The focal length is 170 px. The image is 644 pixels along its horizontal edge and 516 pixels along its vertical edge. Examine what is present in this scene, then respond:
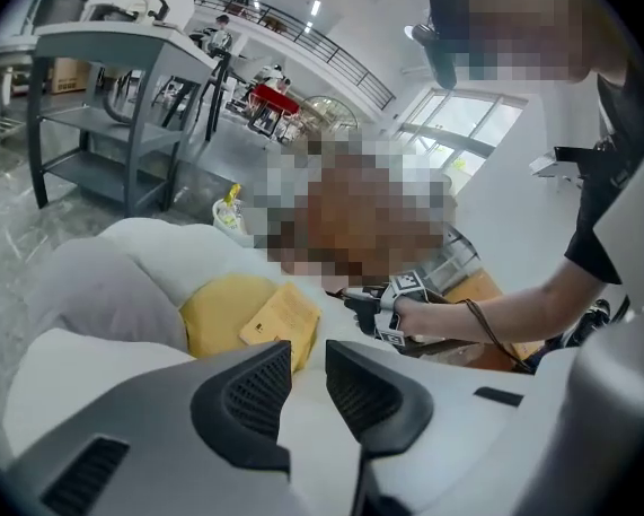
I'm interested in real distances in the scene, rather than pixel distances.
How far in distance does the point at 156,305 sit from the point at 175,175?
77.9 centimetres

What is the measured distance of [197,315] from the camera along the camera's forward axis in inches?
14.30

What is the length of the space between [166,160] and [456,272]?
3.384 m

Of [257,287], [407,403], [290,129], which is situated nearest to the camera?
[407,403]

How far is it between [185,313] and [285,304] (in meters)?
0.283

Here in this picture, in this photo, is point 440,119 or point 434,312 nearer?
point 434,312

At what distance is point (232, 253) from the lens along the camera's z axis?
0.549 m

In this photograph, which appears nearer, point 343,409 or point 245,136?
point 343,409

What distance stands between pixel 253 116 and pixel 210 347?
3598 mm

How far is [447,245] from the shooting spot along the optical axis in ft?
7.906

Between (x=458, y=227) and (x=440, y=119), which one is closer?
(x=458, y=227)

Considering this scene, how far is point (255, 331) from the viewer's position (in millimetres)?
381

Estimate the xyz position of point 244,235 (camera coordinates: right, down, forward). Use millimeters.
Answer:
(-322, -94, 661)

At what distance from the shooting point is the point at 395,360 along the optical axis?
0.245 ft

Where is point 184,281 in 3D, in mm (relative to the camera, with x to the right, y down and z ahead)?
(-362, 63, 370)

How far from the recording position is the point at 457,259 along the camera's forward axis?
88.20 inches

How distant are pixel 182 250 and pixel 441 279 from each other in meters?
3.125

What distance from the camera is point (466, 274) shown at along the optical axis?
220.3 centimetres

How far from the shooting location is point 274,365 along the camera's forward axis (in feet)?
0.293

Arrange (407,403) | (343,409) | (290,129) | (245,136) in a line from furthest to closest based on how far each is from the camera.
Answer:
1. (290,129)
2. (245,136)
3. (343,409)
4. (407,403)

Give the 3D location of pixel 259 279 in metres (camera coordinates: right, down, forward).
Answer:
(-0.216, 0.075, 0.568)

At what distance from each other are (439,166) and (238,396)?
16.467ft

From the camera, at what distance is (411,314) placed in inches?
13.12
